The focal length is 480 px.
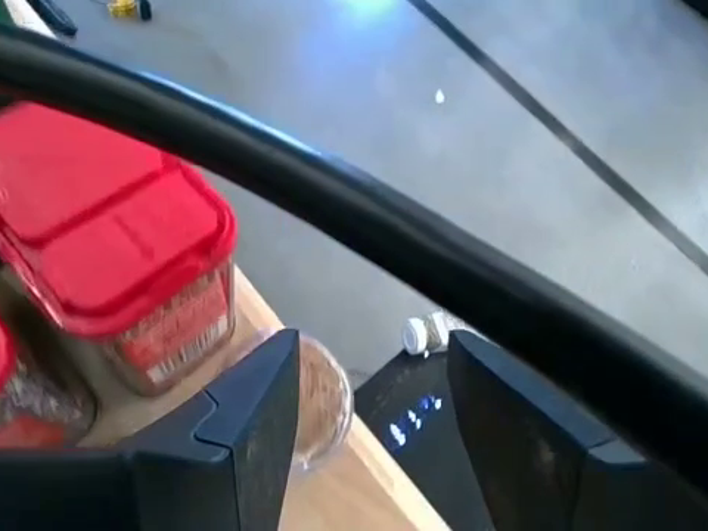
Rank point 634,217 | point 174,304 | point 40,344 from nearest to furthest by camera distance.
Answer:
point 174,304 < point 40,344 < point 634,217

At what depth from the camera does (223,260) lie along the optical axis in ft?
0.38

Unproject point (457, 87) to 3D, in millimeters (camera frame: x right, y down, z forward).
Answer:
(366, -630, 1712)

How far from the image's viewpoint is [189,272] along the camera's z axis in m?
0.11

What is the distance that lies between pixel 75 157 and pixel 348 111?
151.2 centimetres

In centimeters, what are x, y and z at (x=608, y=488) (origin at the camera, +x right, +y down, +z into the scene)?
(2.9, 2.6, 5.6)

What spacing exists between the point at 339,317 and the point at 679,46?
2038mm

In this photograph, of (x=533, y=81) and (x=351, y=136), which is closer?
(x=351, y=136)

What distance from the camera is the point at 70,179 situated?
0.11 meters

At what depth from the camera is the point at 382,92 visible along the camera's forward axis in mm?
1622

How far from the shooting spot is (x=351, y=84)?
5.267 feet

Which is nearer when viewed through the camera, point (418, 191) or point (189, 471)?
point (189, 471)

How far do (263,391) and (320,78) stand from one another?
164.5 centimetres

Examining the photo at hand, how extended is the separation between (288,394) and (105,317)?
45 millimetres

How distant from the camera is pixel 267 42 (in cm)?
161.0

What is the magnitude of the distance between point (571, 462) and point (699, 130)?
2.33 m

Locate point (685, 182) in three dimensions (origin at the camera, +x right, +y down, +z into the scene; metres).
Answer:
(1.184, -0.299, 1.759)

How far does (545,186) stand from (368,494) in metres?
1.59

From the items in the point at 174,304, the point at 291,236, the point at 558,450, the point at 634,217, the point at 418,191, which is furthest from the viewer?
the point at 634,217

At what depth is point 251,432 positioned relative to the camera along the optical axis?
2.53 inches

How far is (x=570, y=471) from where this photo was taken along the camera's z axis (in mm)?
63

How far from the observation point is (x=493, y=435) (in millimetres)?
84

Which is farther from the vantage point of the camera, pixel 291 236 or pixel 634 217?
pixel 634 217
